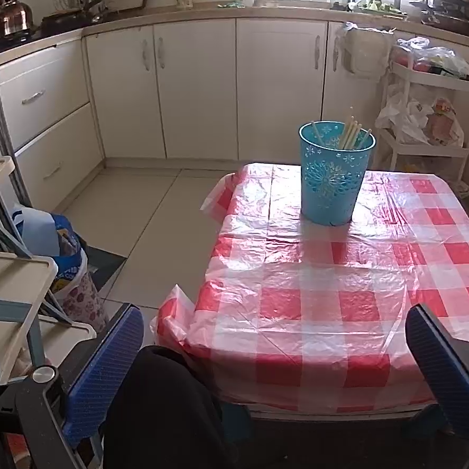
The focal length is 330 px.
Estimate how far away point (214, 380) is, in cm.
39.3
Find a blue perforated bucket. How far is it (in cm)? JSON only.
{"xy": [334, 178], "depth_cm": 52.7}
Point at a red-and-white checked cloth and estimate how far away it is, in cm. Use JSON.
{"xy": [349, 294], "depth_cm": 46.1}
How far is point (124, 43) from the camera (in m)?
1.219
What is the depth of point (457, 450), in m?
0.551
